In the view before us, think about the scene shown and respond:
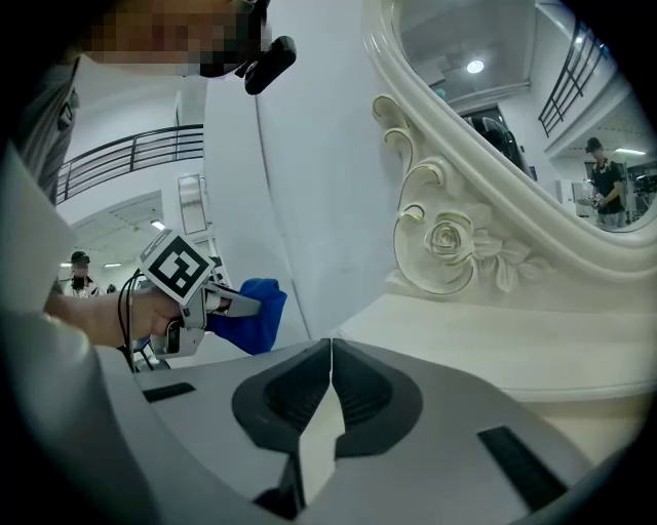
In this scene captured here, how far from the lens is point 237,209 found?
0.54m

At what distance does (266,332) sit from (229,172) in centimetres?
62.3

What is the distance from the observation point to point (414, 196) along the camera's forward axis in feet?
0.64

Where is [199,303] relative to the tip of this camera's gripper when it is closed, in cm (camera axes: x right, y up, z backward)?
(-15.2, 0.6, -4.5)

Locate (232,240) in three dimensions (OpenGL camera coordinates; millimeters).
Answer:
(-377, 90, -529)

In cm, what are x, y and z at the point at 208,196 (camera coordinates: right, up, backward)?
(-46.0, 25.5, -46.7)

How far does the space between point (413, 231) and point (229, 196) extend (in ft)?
2.09

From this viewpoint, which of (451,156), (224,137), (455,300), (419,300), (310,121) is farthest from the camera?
(224,137)

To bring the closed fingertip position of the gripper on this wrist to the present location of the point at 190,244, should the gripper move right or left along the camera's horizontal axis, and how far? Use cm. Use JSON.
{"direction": "left", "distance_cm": 15.7}

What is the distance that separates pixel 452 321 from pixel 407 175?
20.4cm

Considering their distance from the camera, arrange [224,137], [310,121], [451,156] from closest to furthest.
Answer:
[451,156]
[310,121]
[224,137]

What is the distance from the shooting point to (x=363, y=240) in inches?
13.26

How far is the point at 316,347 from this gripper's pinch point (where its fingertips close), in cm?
1.1

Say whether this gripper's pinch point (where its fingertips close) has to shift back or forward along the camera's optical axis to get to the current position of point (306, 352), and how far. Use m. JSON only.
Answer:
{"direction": "back", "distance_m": 0.018}

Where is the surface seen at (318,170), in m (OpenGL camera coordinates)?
(-0.034, 0.249, -0.376)

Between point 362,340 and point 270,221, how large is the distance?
0.60m

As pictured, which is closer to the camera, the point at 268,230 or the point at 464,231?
the point at 464,231

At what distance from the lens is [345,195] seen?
0.34 metres

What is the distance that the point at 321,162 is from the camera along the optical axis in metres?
0.36

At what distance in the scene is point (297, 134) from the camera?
392mm

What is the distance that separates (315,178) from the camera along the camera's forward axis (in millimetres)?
395

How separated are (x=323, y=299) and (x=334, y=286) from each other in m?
0.09

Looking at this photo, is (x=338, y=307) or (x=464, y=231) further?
(x=338, y=307)

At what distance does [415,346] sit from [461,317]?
3.22 inches

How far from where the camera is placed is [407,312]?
0.21m

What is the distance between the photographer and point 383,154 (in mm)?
240

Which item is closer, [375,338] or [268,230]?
[375,338]
